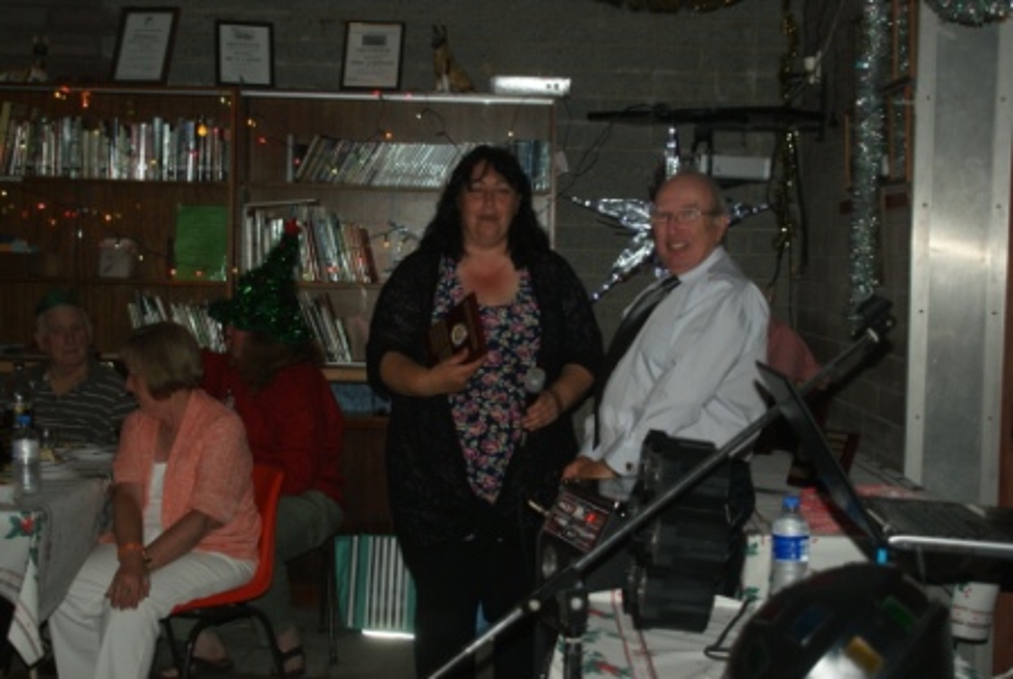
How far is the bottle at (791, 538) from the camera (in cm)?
308.7
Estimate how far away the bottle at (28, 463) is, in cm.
415.7
